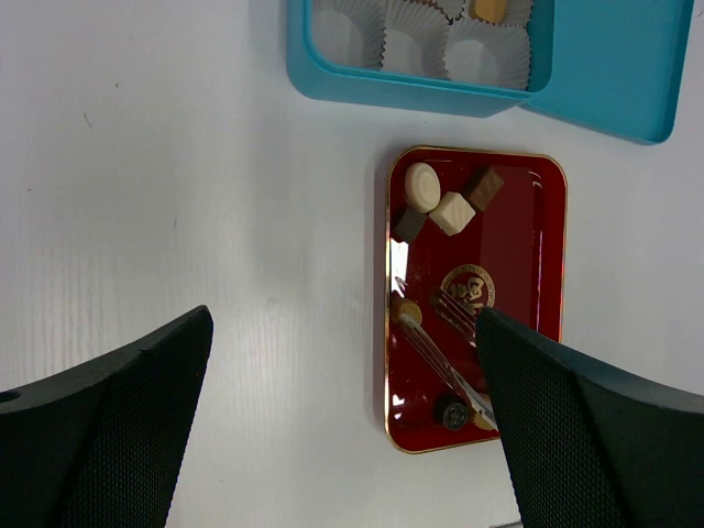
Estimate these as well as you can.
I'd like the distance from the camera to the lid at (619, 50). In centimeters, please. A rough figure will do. Around 40 cm
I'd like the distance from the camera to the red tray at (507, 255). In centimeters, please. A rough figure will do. Around 37 cm
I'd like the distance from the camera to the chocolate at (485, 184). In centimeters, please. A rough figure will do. Around 34 cm
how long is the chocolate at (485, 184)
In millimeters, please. Around 34 mm
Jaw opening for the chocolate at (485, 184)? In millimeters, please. Around 22 mm
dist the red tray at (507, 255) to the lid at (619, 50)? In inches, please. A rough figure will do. Around 9 in
